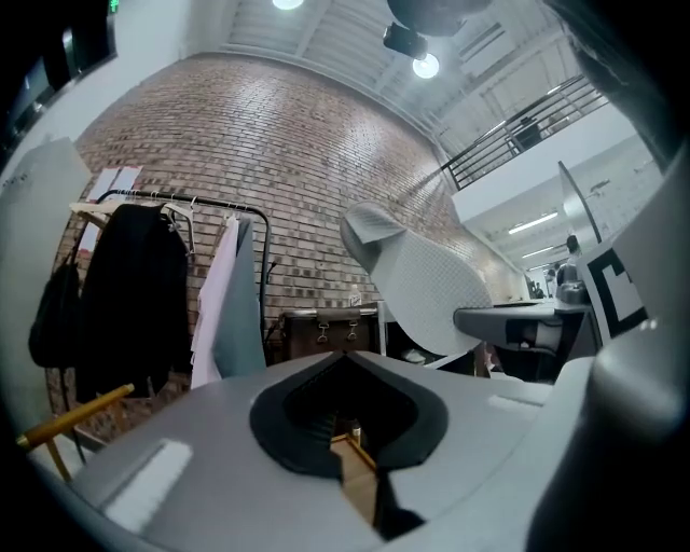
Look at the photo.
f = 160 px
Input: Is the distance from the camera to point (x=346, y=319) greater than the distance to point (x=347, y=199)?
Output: no
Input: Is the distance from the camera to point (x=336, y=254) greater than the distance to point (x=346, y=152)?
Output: no
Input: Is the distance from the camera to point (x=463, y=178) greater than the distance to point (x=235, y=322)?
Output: yes
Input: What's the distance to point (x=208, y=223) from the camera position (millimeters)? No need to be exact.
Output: around 742mm
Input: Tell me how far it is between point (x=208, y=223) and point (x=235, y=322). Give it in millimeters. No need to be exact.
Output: around 750mm
